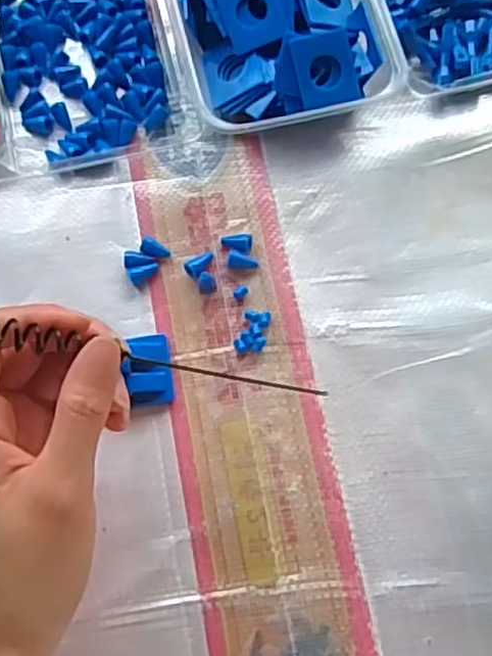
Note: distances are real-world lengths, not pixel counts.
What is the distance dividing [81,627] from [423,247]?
250mm

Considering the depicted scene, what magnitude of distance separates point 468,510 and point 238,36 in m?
0.272

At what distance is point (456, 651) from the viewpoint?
340mm

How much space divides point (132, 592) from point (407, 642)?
0.414 feet

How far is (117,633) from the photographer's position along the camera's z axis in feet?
1.097

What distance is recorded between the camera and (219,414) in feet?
1.193

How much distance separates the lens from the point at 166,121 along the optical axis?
1.330 feet

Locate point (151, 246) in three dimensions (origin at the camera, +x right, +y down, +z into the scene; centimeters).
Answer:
(-5.0, -4.3, 37.8)

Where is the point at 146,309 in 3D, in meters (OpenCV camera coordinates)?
(-0.052, -0.010, 0.378)

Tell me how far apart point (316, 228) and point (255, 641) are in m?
0.204

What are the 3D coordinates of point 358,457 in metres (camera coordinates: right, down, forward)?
(0.055, 0.062, 0.361)

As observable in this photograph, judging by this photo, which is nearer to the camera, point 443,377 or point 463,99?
point 443,377

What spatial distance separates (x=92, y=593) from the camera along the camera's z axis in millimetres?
339

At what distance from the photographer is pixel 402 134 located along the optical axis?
40.7cm

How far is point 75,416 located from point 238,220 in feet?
0.532

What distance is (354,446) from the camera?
0.362 metres

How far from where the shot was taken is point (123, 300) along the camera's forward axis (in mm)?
379

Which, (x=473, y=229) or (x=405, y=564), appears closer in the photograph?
(x=405, y=564)

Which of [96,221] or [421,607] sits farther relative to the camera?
[96,221]

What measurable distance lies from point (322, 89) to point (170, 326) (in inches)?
5.90

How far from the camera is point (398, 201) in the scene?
39.3cm
